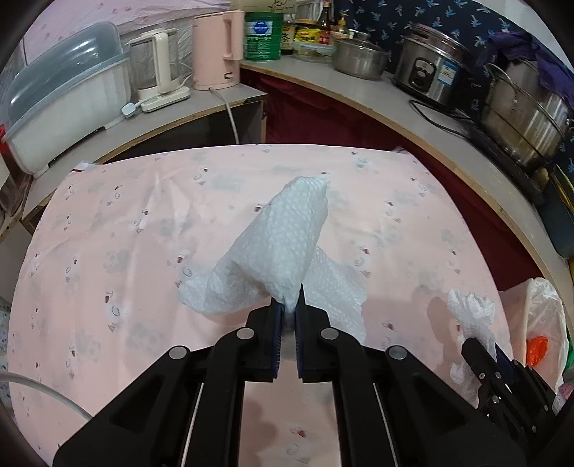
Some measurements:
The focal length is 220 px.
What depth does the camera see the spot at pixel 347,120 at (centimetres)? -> 44.4 centimetres
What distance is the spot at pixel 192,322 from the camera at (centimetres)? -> 15.0 centimetres
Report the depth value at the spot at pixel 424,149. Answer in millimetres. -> 316 millimetres
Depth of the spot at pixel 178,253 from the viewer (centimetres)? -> 18.4 centimetres
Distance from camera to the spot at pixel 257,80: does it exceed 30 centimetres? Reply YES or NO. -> YES
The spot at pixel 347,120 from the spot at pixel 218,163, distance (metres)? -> 0.333 metres
